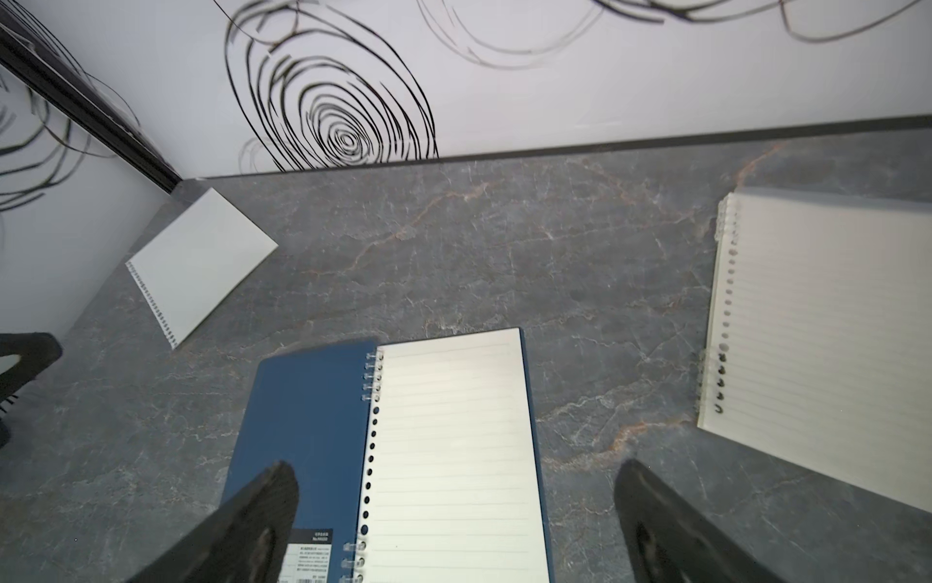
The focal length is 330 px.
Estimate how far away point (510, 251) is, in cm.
34.9
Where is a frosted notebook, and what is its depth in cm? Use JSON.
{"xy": [826, 323], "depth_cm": 23.9}
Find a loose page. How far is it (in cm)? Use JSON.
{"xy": [202, 258], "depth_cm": 48.8}
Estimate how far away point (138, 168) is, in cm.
61.5
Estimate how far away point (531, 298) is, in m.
0.317
